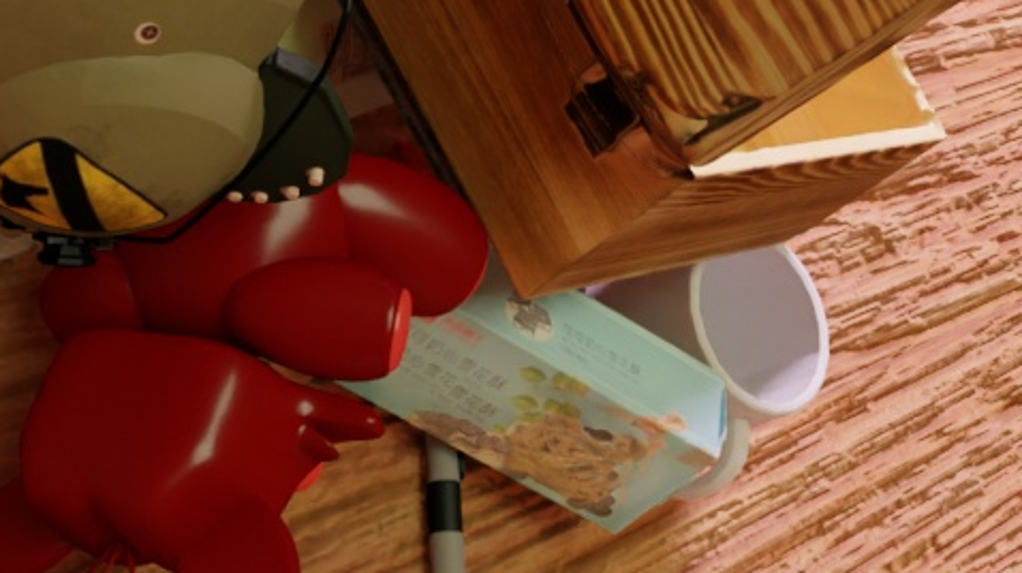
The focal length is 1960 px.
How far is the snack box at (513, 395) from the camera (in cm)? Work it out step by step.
Edges: (414, 318), (704, 474)
Actual span ≈ 14.1 cm
Span in pixels = √((704 − 414)² + (474 − 318)²) = 329 px
Distance from the camera = focal length × actual span / span in pixels = 1960 × 14.1 / 329 = 84.0 cm
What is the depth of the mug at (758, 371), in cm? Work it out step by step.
Edges: (621, 280), (715, 493)
Actual span ≈ 11.0 cm
Span in pixels = √((715 − 621)² + (493 − 280)²) = 233 px
Distance from the camera = focal length × actual span / span in pixels = 1960 × 11.0 / 233 = 92.5 cm
